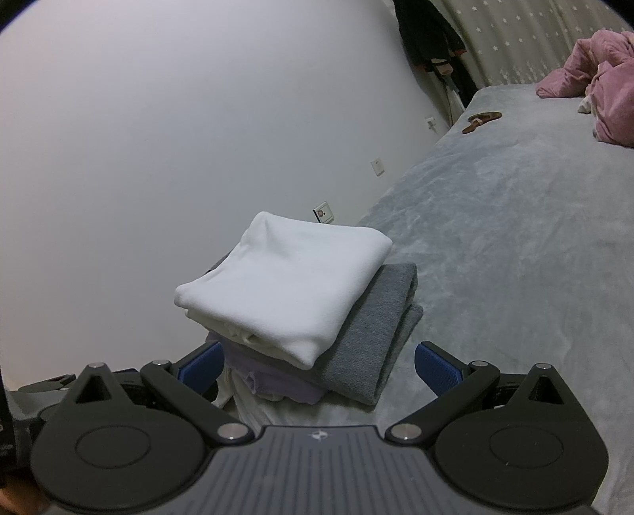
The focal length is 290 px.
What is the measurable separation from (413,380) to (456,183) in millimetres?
407

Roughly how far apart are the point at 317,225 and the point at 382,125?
1601 mm

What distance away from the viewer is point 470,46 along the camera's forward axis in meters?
1.596

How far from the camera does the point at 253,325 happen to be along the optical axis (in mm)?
228

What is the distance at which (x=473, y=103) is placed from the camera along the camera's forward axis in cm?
106.4

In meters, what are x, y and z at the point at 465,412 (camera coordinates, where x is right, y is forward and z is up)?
(0.038, 0.063, -0.036)

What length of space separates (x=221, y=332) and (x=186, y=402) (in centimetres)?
22.8

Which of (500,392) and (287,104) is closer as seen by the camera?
(500,392)

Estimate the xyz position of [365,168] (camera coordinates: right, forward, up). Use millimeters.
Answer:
(254, 1518, 577)

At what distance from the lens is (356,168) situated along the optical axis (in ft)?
4.826

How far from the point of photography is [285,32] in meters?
1.152

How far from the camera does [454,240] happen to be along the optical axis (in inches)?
14.39

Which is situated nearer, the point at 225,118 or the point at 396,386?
the point at 396,386

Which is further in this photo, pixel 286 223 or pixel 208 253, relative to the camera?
pixel 208 253

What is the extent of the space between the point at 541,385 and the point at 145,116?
3.842ft

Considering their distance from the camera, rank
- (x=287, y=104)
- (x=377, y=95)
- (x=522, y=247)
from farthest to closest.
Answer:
(x=377, y=95), (x=287, y=104), (x=522, y=247)

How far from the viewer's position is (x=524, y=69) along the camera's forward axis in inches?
56.53

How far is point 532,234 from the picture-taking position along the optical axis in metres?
0.293

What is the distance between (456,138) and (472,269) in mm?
618

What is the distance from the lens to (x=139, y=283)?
845 mm

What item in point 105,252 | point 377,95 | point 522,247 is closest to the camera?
point 522,247

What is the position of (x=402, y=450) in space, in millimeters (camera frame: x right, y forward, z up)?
(16, 49, -35)

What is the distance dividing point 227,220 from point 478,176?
857 mm
